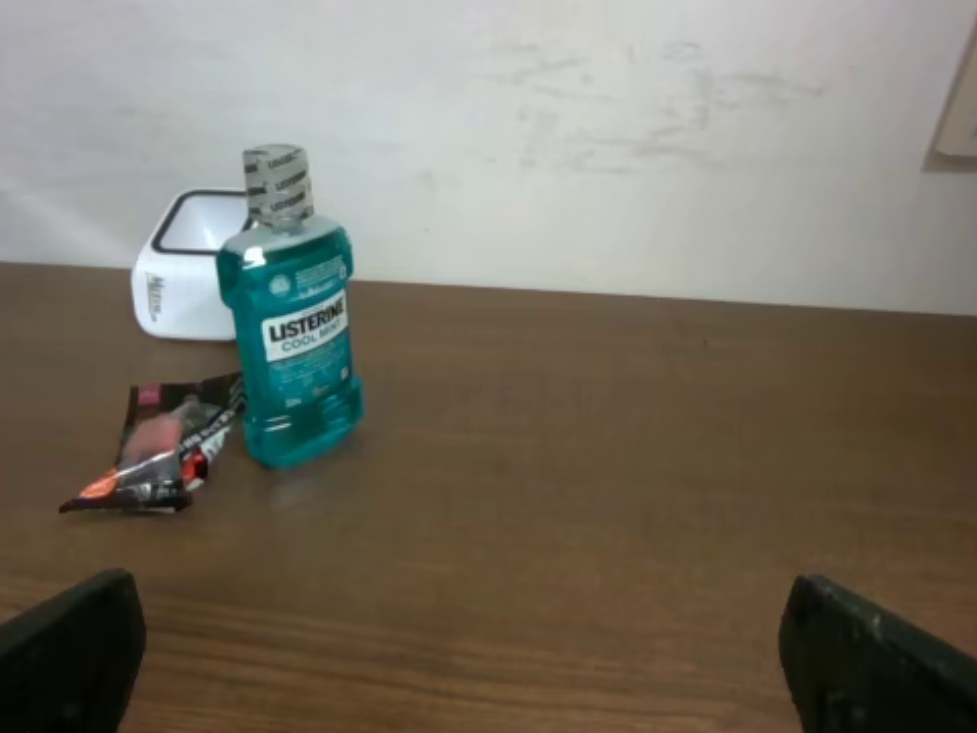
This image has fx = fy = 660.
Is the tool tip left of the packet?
Nope.

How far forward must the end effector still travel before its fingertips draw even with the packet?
Still 262 mm.

